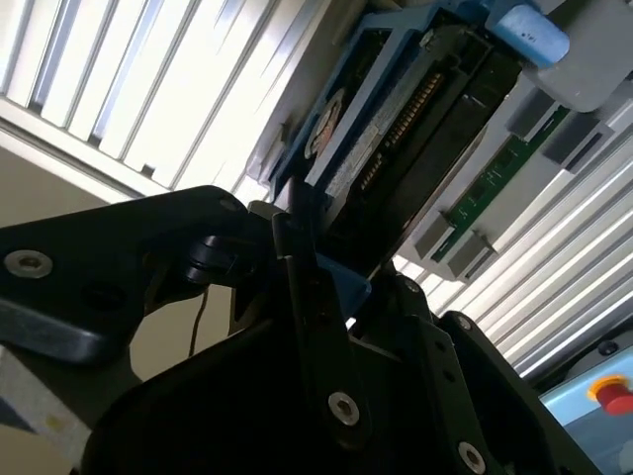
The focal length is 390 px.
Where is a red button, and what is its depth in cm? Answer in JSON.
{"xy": [614, 396], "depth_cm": 34.9}
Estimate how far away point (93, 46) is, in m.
0.256
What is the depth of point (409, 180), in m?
0.119
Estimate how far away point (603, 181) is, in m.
0.301
